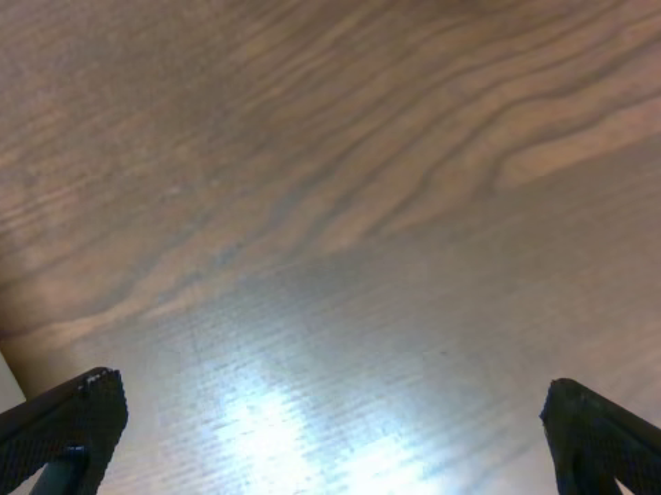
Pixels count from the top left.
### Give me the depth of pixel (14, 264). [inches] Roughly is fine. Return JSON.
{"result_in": 10}

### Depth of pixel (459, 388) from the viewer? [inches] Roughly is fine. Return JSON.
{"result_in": 11}

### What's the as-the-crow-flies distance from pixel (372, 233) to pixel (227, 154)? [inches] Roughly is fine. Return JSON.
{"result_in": 4}

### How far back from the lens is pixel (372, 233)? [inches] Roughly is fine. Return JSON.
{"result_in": 10}

